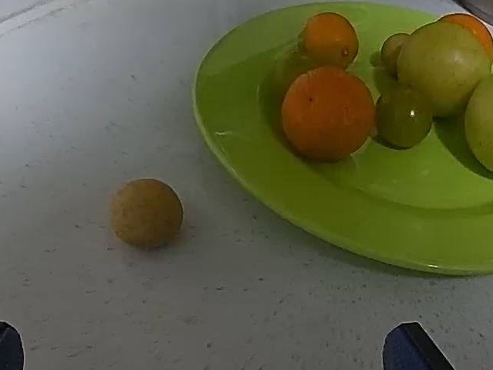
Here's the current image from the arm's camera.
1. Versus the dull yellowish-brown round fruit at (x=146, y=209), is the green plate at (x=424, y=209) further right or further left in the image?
right
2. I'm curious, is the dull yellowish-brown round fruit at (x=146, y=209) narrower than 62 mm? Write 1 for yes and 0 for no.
1
